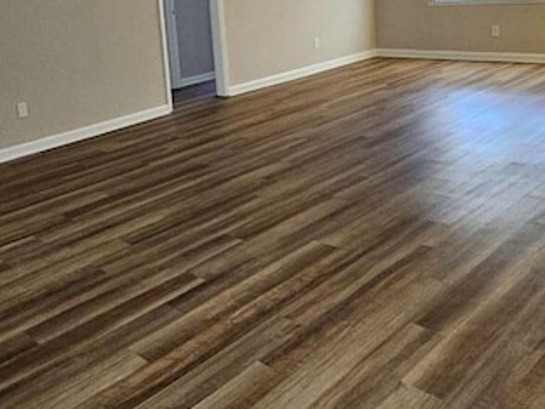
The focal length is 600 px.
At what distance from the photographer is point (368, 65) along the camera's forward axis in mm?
8127

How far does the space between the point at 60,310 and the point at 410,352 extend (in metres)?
1.46

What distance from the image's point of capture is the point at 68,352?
2347mm

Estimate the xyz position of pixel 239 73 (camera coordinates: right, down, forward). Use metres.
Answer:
(-0.39, -1.52, 6.80)

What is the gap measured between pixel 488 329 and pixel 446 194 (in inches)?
55.5

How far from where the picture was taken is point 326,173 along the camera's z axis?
163 inches

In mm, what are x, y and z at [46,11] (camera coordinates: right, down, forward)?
(-1959, -1667, 4797)

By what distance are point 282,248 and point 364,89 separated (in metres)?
3.96

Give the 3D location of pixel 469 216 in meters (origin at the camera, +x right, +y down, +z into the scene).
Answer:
(1.03, 0.05, 3.40)

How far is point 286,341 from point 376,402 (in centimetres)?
43

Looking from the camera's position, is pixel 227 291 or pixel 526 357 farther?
pixel 227 291

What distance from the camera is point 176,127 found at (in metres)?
5.54

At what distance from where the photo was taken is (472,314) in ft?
8.30

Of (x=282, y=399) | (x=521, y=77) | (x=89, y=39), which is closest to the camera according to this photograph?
(x=282, y=399)

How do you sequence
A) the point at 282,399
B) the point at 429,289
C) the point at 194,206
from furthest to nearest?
the point at 194,206 > the point at 429,289 > the point at 282,399

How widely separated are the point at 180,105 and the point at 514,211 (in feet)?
12.9

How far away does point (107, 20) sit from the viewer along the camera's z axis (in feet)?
17.3

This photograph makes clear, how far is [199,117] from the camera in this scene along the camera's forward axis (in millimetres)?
5889

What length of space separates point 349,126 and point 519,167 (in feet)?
4.98

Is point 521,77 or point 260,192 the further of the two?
point 521,77

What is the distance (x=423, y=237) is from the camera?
10.4 ft

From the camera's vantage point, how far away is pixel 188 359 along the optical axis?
2290 mm

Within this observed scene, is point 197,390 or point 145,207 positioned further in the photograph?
point 145,207
